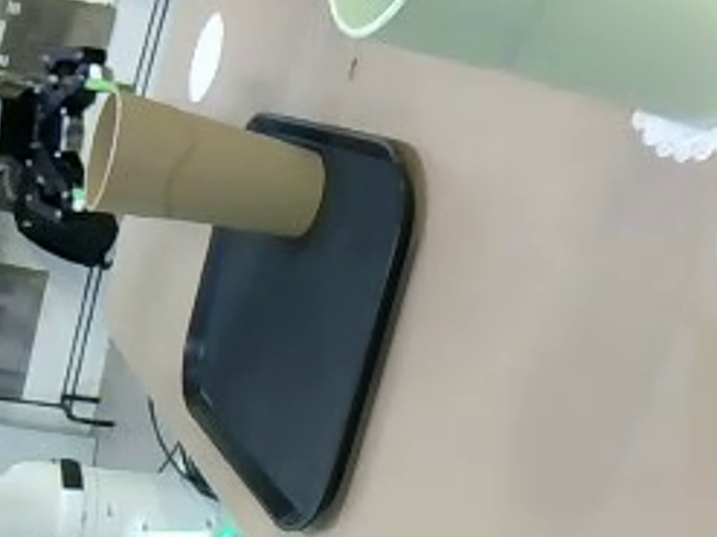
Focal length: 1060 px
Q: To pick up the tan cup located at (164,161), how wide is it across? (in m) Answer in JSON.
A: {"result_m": 0.068}
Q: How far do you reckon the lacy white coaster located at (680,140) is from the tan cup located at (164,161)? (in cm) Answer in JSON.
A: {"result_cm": 36.9}
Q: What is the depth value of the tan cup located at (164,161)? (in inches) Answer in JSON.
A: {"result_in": 27.0}
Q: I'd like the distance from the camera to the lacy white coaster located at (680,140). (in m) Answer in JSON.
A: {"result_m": 0.414}
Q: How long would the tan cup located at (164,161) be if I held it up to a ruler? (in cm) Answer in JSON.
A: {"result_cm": 17.0}
